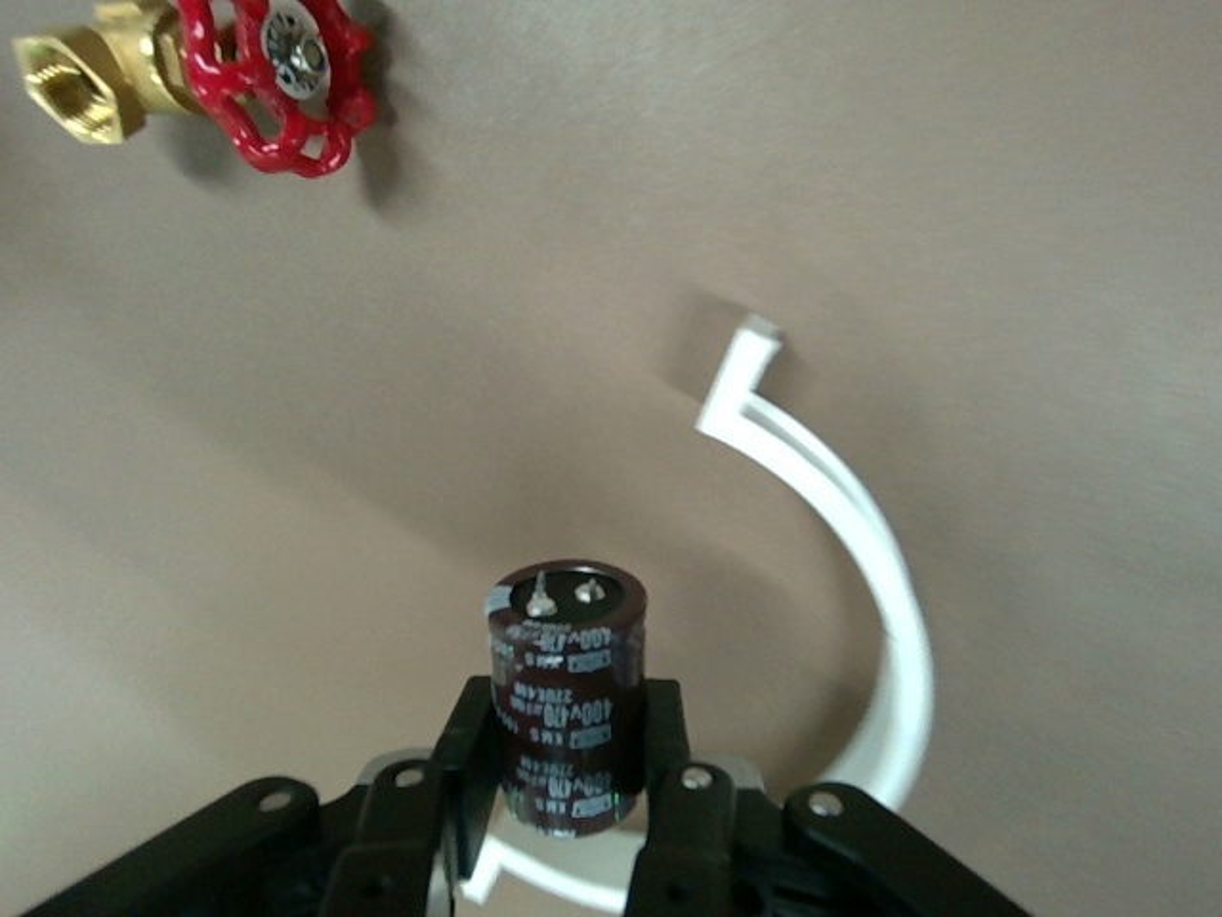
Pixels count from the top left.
dist the white curved strip @ (x=884, y=574) to the dark maroon capacitor @ (x=564, y=686): 3 inches
physical length of the dark maroon capacitor: 2 inches
the dark maroon capacitor width (real): 1 inch
nearer item, the white curved strip vs the dark maroon capacitor: The dark maroon capacitor
